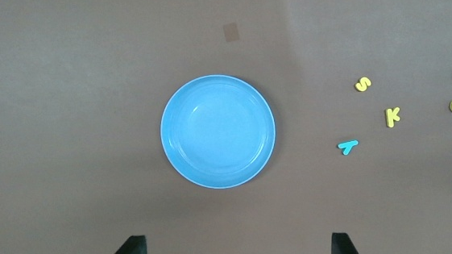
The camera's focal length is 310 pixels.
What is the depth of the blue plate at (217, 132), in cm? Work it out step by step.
True span ≈ 19.9 cm
Edge pixels: (160, 131), (275, 131)
Span in pixels = 275 - 160 = 115 px
Depth = focal length * true span / span in pixels = 310 * 19.9 / 115 = 53.6 cm
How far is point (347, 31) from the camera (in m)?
0.535
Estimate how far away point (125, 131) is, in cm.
56.4
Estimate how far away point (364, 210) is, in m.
0.573
